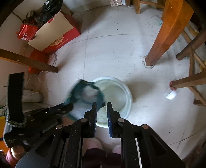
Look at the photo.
the depth at the bag at column 85, row 93 in cm? Tell me briefly.
Answer: About 15.3 centimeters.
What's the as-the-crow-flies distance from the red box at column 62, row 37 to the bag at column 85, row 93 in cm? Answer in a sentence.
Answer: The distance is about 57.1 centimeters.
camera to the surface at column 42, row 40 distance pls
(in cm) Answer in a sentence.
Answer: I'd estimate 40.2 centimeters.
